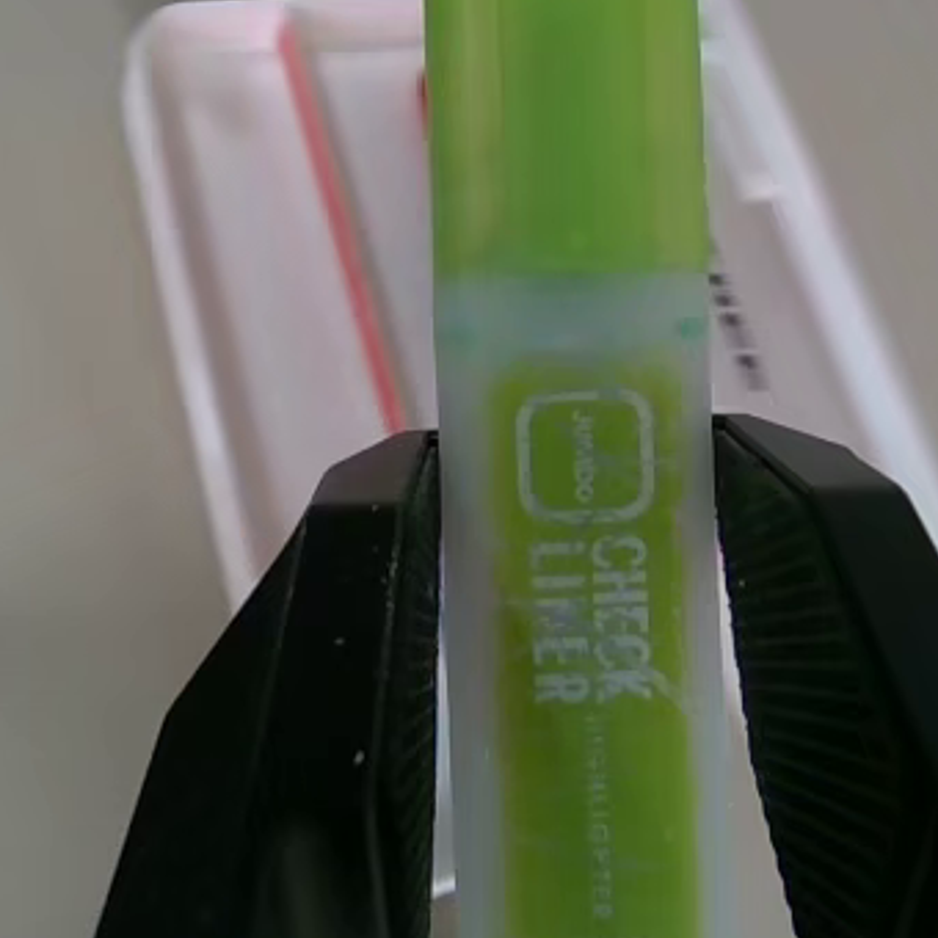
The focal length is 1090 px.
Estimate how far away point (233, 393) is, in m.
0.21
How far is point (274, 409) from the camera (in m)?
0.21
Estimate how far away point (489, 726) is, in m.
0.09
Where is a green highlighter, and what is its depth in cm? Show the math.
Location: (564, 28)
Endpoints: (443, 469), (710, 460)
Apparent size = √((710 − 443)² + (469 − 460)²) = 267 px
Real size ≈ 2.3 cm
Distance from the camera = focal length × real size / apparent size = 1090 × 2.3 / 267 = 9.4 cm
